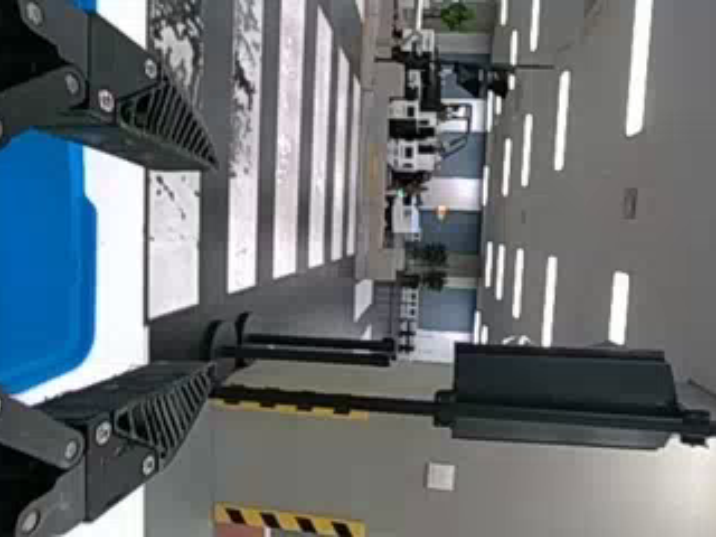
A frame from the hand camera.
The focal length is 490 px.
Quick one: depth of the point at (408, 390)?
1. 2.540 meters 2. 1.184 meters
1
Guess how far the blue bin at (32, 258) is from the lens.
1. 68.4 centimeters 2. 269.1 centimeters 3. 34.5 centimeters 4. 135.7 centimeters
3
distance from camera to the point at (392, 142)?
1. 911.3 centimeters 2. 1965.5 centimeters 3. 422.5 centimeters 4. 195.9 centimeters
1
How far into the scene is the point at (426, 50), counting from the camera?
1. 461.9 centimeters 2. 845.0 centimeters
2
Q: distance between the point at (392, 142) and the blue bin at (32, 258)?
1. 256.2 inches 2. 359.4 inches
2
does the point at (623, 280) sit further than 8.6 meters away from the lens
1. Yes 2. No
2
